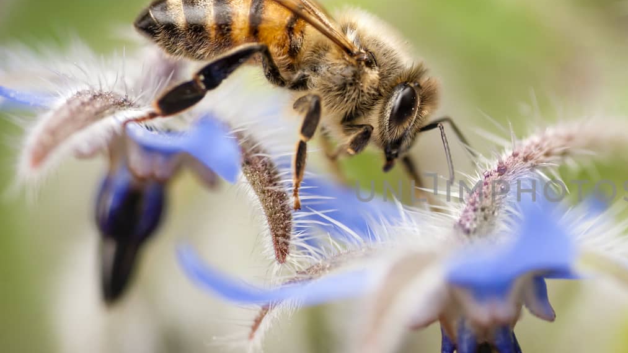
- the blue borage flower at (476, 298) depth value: 0.063 metres
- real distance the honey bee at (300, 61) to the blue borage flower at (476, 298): 0.020 metres
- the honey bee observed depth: 0.077 metres
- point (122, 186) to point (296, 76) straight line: 0.010 metres
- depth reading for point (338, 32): 0.077 metres
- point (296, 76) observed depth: 0.078 metres
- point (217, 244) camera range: 0.089 metres
